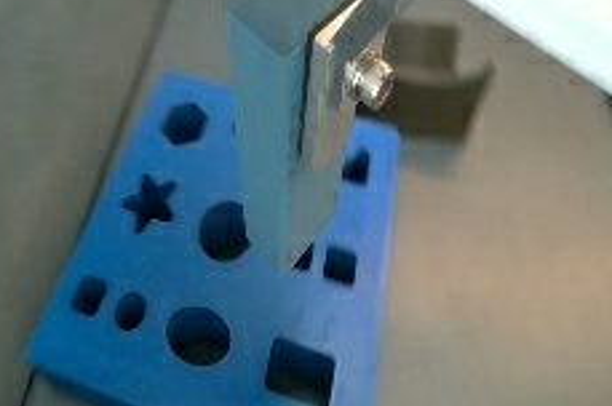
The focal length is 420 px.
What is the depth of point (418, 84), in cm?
39.1
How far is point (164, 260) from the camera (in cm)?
31.3
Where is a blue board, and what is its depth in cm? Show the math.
Position in the image: (164, 313)
Edges: (97, 208), (381, 326)
Apparent span = √((381 - 97)² + (326 - 208)²) = 308 px
Actual span ≈ 22.6 cm
Distance from the camera = focal length · actual span / apparent span = 420 · 22.6 / 308 = 30.8 cm
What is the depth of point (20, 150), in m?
0.353
